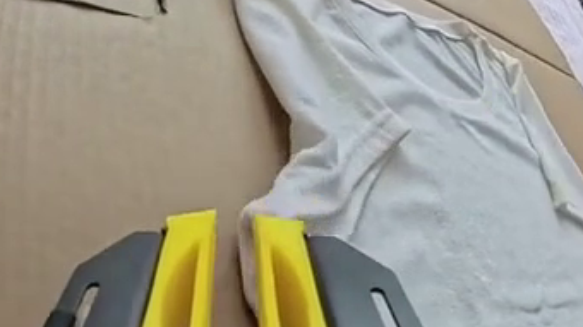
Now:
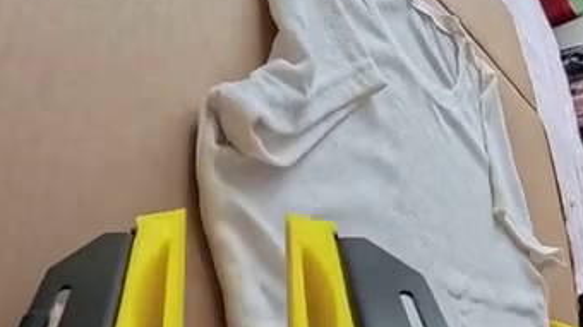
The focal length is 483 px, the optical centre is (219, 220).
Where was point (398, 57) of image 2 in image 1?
[416, 89]
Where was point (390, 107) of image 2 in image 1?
[420, 146]
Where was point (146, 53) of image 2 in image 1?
[170, 192]
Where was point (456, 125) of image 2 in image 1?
[494, 134]
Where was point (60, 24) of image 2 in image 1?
[84, 193]
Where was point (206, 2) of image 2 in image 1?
[213, 116]
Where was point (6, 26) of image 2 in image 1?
[36, 212]
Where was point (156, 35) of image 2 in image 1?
[175, 169]
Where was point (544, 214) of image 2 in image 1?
out of view
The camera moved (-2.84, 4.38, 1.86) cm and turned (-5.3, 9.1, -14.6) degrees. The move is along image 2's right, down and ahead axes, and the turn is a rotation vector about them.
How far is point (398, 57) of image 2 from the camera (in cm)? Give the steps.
Same point in image 1: (416, 89)
Lens distortion: too large to triangulate
Depth ≈ 54.8 cm
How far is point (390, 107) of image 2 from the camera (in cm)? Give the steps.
Same point in image 1: (420, 146)
Lens distortion: too large to triangulate
Depth ≈ 50.6 cm
